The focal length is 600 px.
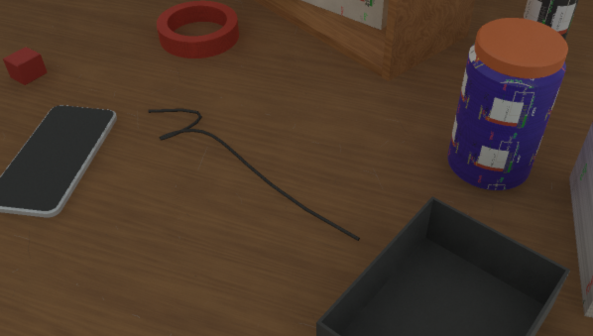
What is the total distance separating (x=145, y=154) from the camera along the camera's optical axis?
633 mm

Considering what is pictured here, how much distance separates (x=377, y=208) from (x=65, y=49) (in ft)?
1.523

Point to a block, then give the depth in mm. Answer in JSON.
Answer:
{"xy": [25, 65], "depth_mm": 712}

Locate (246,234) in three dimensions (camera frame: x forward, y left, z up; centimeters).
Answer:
(55.2, 4.5, -6.1)

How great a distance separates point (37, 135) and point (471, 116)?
444mm

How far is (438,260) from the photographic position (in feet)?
1.709

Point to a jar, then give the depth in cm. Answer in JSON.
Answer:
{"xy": [506, 101], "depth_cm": 50.5}

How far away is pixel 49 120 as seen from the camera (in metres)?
0.663

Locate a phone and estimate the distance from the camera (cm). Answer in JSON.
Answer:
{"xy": [51, 162], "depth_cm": 61.5}

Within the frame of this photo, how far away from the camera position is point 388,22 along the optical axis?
2.200 ft

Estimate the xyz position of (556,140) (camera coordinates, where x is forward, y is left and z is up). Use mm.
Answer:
(636, -282, 30)

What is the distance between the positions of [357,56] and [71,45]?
366mm

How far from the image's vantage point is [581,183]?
54.6 centimetres

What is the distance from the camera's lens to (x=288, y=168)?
61.3 cm

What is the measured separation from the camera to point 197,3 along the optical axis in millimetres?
811

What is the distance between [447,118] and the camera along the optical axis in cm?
66.6
